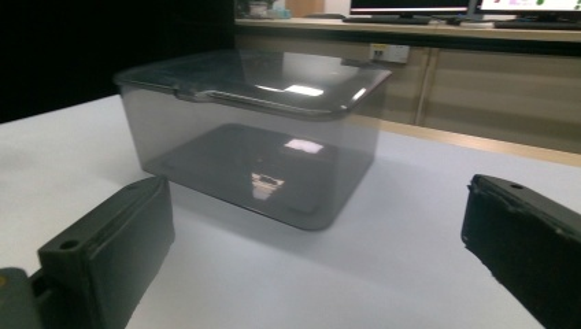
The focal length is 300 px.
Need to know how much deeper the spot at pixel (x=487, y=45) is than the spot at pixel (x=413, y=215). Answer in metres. Around 0.660 m deeper.
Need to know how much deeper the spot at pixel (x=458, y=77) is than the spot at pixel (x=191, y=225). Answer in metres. Around 1.064 m deeper.
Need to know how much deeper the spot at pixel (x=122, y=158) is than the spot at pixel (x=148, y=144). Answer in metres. Around 0.054 m deeper.
